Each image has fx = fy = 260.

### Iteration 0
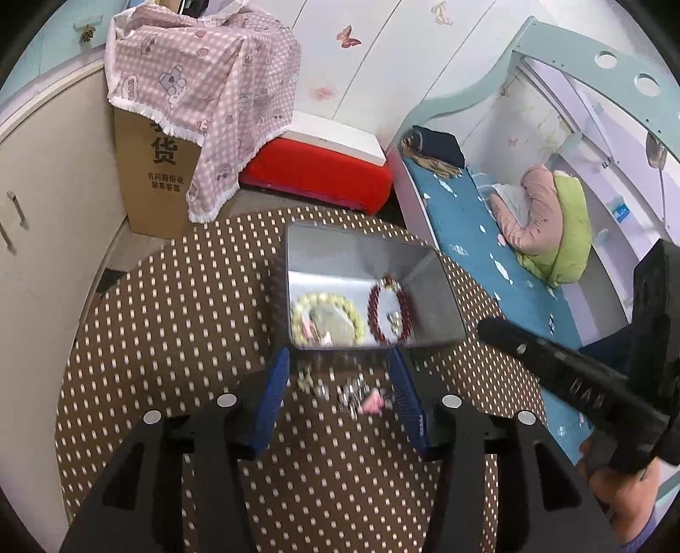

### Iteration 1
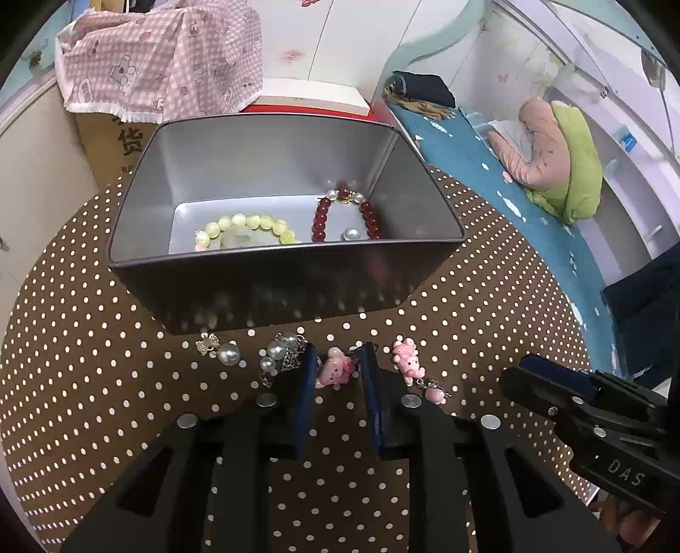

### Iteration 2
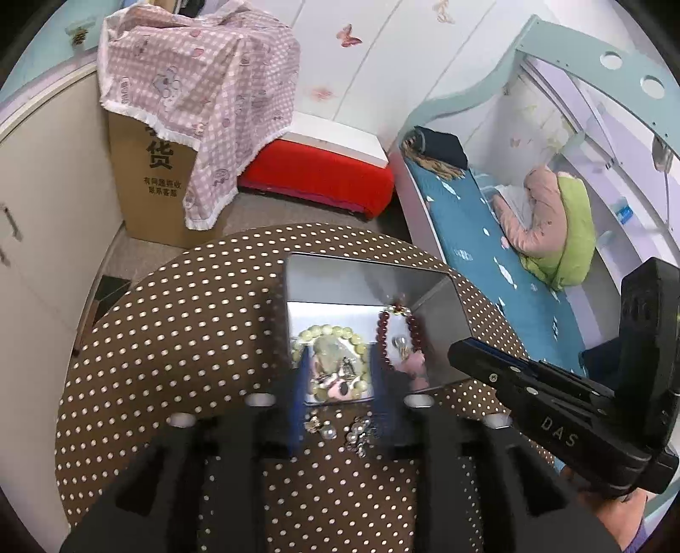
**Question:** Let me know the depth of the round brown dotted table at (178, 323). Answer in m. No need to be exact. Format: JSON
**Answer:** {"value_m": 0.17}

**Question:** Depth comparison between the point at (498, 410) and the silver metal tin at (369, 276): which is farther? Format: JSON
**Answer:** {"value": "point at (498, 410)"}

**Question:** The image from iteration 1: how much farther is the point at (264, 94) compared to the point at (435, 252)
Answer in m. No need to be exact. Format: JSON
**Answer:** {"value_m": 0.78}

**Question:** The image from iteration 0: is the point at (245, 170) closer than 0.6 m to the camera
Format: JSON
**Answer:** {"value": false}

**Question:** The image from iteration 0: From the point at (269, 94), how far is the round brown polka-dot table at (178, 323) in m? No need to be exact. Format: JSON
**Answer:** {"value_m": 0.92}

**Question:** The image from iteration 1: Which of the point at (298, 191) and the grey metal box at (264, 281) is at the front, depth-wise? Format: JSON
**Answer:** {"value": "grey metal box at (264, 281)"}

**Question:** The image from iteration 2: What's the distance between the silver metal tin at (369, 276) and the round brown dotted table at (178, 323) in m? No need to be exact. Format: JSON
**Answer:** {"value_m": 0.15}

